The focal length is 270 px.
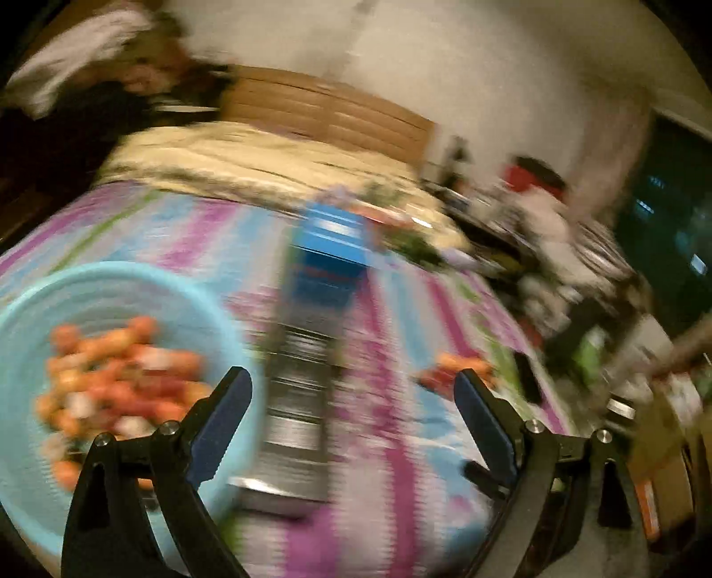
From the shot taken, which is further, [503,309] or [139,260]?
[503,309]

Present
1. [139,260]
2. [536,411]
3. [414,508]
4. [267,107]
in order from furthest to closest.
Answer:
[267,107] → [536,411] → [139,260] → [414,508]

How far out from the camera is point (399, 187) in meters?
1.02

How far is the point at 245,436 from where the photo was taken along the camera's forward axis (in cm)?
16.8

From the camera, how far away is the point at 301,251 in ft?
0.84

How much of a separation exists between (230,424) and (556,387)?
5.250 feet

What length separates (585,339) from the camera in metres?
1.05

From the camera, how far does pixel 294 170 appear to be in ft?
3.07

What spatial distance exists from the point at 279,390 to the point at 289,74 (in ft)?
6.16

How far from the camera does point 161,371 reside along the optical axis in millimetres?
234

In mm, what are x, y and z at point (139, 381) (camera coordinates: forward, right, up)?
(211, -226, -88)

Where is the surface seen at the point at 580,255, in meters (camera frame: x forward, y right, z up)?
(1.144, 1.268, 0.231)

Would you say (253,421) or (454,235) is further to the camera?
(454,235)

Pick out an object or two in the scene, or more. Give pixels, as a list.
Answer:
- turquoise basket [27,293]

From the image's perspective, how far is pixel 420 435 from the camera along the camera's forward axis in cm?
34.1

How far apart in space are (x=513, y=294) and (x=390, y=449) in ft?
5.32

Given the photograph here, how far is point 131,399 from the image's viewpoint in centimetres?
20.2

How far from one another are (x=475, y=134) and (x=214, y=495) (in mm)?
2236
